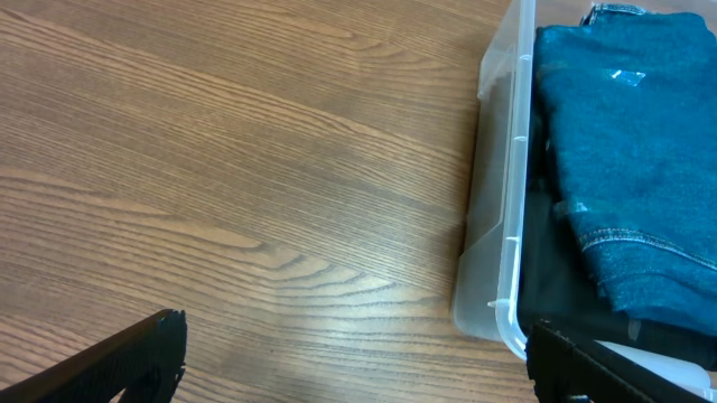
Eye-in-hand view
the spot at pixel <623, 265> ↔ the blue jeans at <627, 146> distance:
11.0 cm.
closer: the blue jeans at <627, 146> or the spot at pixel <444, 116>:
The blue jeans at <627, 146>.
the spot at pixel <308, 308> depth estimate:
33.7 cm.
